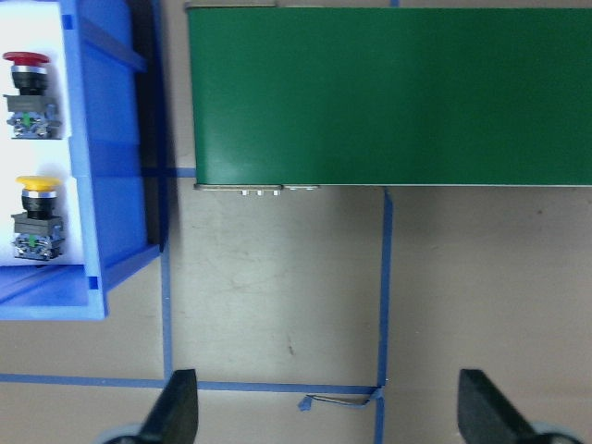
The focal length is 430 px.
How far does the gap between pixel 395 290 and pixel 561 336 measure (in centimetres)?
19.0

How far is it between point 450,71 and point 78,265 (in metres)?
0.40

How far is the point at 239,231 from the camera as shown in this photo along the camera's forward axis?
1.498 feet

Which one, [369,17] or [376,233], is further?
[376,233]

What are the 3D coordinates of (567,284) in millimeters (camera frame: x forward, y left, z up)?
(461, -290, -65)

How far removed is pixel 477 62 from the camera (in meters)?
0.37

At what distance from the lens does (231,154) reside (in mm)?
382

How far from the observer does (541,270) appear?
1.509 ft

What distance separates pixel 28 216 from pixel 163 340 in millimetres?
186

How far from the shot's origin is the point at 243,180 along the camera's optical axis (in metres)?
0.39

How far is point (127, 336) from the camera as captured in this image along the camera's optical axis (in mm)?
475

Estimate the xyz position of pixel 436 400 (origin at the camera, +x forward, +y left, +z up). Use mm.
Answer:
(481, -154, -198)

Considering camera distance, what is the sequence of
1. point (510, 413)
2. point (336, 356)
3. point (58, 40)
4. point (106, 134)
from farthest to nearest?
point (336, 356), point (58, 40), point (106, 134), point (510, 413)

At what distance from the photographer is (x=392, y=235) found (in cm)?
45.7

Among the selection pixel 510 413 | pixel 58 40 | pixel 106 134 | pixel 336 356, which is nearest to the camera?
pixel 510 413

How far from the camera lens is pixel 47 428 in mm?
492

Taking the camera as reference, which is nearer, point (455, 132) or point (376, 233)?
point (455, 132)

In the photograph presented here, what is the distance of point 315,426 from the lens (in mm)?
486

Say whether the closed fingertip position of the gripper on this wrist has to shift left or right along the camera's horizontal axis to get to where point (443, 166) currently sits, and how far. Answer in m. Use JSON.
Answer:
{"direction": "right", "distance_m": 0.116}

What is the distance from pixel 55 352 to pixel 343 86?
0.42m

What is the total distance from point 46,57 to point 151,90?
0.316ft

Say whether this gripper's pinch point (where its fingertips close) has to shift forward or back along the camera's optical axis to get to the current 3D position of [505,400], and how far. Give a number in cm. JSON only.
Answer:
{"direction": "back", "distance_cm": 3.8}

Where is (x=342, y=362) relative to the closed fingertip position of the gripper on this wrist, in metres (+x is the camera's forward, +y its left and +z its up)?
(0.316, -0.037, -0.096)

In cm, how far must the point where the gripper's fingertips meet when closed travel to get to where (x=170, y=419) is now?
6.5

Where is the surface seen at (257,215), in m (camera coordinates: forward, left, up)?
(0.454, 0.043, 0.008)

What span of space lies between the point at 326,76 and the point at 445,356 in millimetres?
324

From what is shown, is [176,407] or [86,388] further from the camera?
[86,388]
